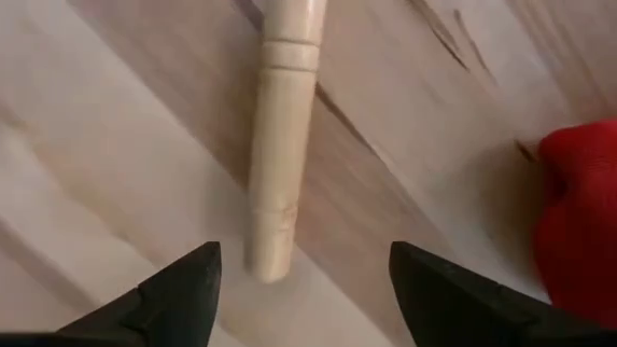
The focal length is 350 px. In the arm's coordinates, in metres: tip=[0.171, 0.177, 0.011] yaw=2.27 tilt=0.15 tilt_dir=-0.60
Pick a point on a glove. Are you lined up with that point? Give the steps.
Glove: pixel (579, 220)
Going straight down, the gripper lands at: (316, 214)
Offset right in the image ~ 0.074 m
Offset up in the image ~ 0.015 m
Image right, in the arm's axes = (cos(yaw), sin(yaw)) = (cos(2.27), sin(2.27)) = (-0.644, 0.765)
Image up, in the arm's axes = (-sin(yaw), cos(yaw)) = (-0.765, -0.644)
Move = offset right * image right + offset up * image up = 0.074 * (-0.644, 0.765) + 0.015 * (-0.765, -0.644) = (-0.059, 0.047) m
Target = tip + move = (0.171, 0.177) + (-0.059, 0.047) = (0.112, 0.224) m
Distance to move = sqrt((-0.059)**2 + 0.047**2) = 0.075 m
Lined up (within 0.02 m)? 0.075 >= 0.02, so no
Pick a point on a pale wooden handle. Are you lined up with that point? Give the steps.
Pale wooden handle: pixel (283, 151)
Going straight down, the gripper lands at: (316, 214)
Offset right in the image ~ -0.011 m
Offset up in the image ~ 0.027 m
Image right, in the arm's axes = (cos(yaw), sin(yaw)) = (cos(2.27), sin(2.27)) = (-0.644, 0.765)
Image up, in the arm's axes = (-sin(yaw), cos(yaw)) = (-0.765, -0.644)
Move = offset right * image right + offset up * image up = -0.011 * (-0.644, 0.765) + 0.027 * (-0.765, -0.644) = (-0.014, -0.026) m
Target = tip + move = (0.171, 0.177) + (-0.014, -0.026) = (0.157, 0.151) m
Distance to move = sqrt((-0.014)**2 + (-0.026)**2) = 0.030 m
Lined up (within 0.02 m)? 0.030 >= 0.02, so no
